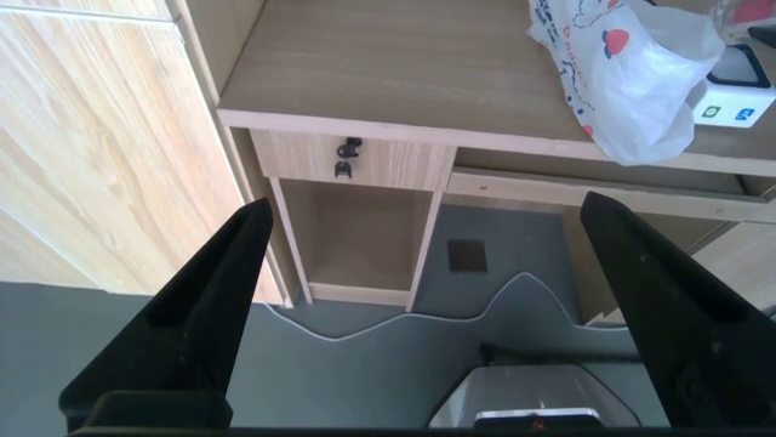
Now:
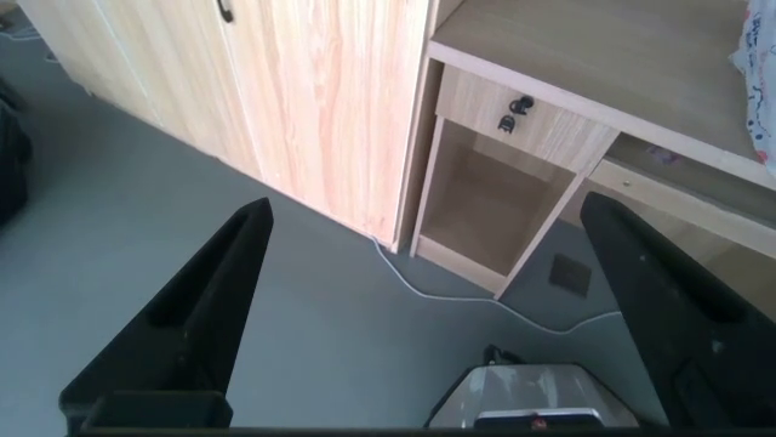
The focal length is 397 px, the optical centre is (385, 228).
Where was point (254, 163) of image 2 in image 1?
[81, 277]
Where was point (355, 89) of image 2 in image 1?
[158, 177]
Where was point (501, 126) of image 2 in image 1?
[338, 173]
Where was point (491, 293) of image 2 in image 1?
[402, 307]
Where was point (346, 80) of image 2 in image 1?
[141, 171]
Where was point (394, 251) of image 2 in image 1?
[290, 306]
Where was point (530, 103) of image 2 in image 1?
[358, 143]
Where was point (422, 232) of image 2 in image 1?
[310, 280]
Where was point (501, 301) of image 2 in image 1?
[415, 311]
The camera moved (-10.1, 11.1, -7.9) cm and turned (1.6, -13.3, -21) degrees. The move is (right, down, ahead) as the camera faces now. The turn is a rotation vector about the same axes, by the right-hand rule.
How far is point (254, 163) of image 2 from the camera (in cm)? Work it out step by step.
In image 1: (81, 277)
Lens distortion: small
Corrected for the turn = (81, 277) rotated by (-1.6, 13.3, 21) degrees = (206, 199)
Disparity in x = 206 - 254 = -48 px
Pixels from centre = 206 - 385 = -179 px
Depth = (focal length * move right - pixels from centre * move ahead) / disparity = (397 * (-10.1) - (-179) * (-7.9)) / (-48) = (-4009.7 - 1414.1) / (-48) = -5423.8 / (-48) = 113.0 cm
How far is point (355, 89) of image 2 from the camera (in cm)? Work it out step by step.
In image 1: (158, 177)
Lens distortion: small
Corrected for the turn = (158, 177) rotated by (-1.6, 13.3, 21) degrees = (294, 137)
Disparity in x = 294 - 355 = -61 px
Pixels from centre = 294 - 385 = -91 px
Depth = (focal length * move right - pixels from centre * move ahead) / disparity = (397 * (-10.1) - (-91) * (-7.9)) / (-61) = (-4009.7 - 718.9) / (-61) = -4728.6 / (-61) = 77.5 cm
